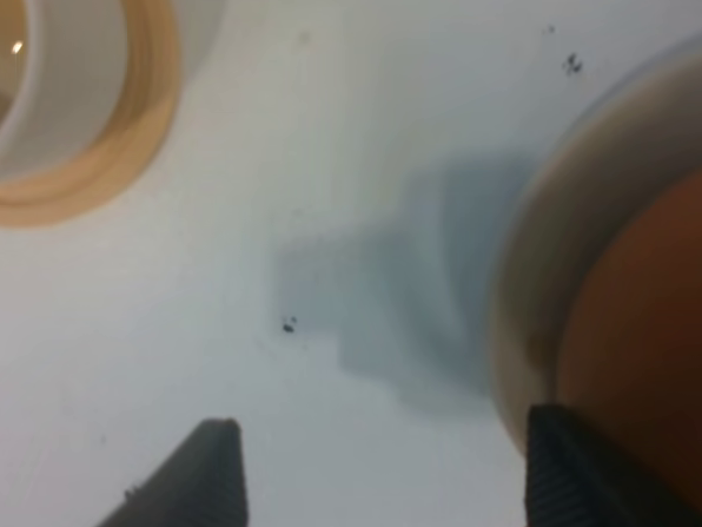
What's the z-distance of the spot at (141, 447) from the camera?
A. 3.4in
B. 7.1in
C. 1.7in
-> B. 7.1in
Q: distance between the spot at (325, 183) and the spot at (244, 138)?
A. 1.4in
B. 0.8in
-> B. 0.8in
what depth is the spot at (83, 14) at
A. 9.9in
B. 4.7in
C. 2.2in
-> B. 4.7in
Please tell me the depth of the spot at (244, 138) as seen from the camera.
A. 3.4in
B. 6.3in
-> B. 6.3in
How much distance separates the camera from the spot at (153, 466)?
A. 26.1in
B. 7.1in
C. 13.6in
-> B. 7.1in
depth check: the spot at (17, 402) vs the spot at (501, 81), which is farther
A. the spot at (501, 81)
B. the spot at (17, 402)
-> B. the spot at (17, 402)
